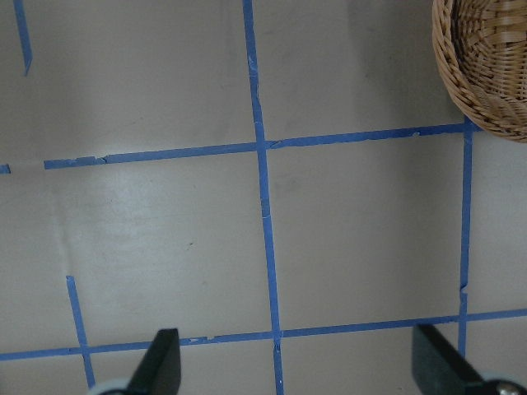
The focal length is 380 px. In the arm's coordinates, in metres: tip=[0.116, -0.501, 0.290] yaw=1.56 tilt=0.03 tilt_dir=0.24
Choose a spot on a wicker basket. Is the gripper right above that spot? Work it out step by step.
Wicker basket: at (478, 36)
Where the gripper would land: (274, 211)
Offset right in the image ≈ 0.218 m
Offset up in the image ≈ 0.186 m
Image right, in the arm's axes = (cos(yaw), sin(yaw)) = (cos(1.56), sin(1.56)) = (0.011, 1.000)
Image up, in the arm's axes = (-sin(yaw), cos(yaw)) = (-1.000, 0.011)
Move = offset right × image right + offset up × image up = 0.218 × (0.011, 1.000) + 0.186 × (-1.000, 0.011) = (-0.184, 0.220) m
Goal = tip + move = (0.116, -0.501) + (-0.184, 0.220) = (-0.068, -0.281) m
Length of the move = √((-0.184)² + 0.220²) = 0.287 m
Lined up (within 0.02 m)? 0.287 ≥ 0.02, so no
